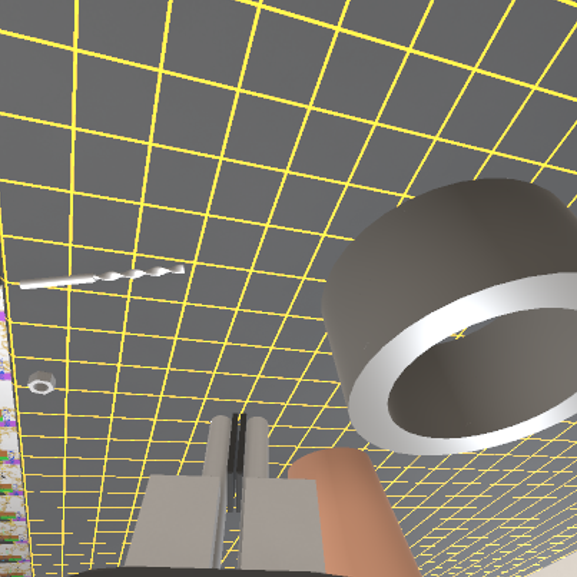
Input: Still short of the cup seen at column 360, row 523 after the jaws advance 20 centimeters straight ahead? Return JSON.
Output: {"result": false}
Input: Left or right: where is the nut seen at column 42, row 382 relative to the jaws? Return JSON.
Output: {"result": "left"}
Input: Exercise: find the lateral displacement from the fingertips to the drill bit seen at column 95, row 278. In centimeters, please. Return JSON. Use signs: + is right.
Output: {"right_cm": -5.3}
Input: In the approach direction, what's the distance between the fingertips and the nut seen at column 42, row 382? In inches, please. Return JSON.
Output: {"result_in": 2.2}
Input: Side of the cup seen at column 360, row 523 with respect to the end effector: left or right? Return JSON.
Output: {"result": "right"}
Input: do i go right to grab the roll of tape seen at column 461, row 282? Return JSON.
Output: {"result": true}
